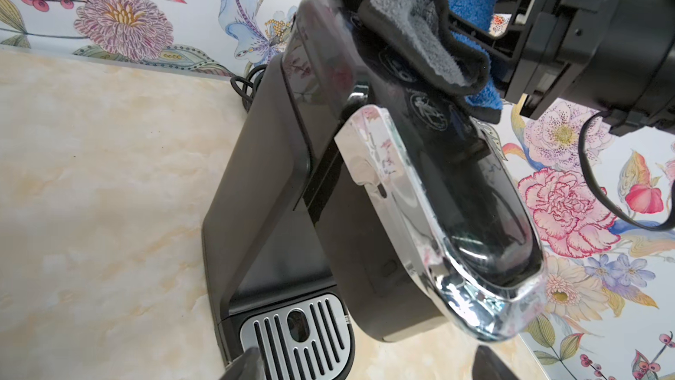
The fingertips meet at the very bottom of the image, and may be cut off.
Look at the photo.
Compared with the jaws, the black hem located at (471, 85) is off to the right.
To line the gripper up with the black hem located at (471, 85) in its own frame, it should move 5.4 centimeters right and 6.8 centimeters up.
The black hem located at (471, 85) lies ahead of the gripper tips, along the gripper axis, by 10.3 centimeters.
